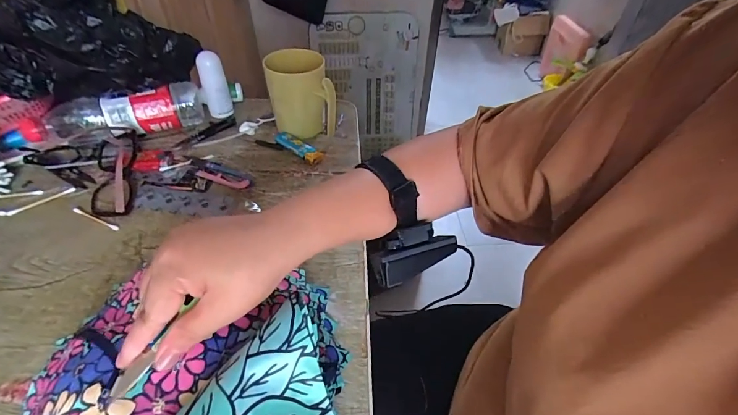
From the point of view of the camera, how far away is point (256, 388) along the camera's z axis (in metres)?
0.216

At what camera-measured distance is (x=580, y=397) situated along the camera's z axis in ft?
0.615

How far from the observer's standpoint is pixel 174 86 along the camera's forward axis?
54.6cm

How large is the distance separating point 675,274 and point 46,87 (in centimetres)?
65.4

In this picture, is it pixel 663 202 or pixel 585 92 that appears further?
pixel 585 92

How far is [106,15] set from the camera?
45.9 centimetres

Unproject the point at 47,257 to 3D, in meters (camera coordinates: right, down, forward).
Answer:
(-0.340, 0.053, 0.388)

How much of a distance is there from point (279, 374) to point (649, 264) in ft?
0.688

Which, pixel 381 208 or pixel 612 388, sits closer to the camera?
pixel 612 388

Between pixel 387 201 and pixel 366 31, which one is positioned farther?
pixel 366 31

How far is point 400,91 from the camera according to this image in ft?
4.929

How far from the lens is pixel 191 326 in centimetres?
22.8

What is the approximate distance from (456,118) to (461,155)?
6.811 ft

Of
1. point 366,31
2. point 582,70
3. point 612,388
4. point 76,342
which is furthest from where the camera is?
point 582,70

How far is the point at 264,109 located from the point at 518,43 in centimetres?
248.8

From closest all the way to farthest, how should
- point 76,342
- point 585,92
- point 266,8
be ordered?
point 585,92
point 76,342
point 266,8

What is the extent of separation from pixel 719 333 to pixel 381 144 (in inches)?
58.53

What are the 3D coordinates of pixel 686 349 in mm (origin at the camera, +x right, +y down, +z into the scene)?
(133, 60, 154)

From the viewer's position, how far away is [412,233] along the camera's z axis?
0.299 meters

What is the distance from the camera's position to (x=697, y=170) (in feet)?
0.550

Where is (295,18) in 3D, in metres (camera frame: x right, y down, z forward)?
(-0.249, -0.636, 1.237)

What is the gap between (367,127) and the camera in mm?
1544

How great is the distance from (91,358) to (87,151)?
0.370 meters
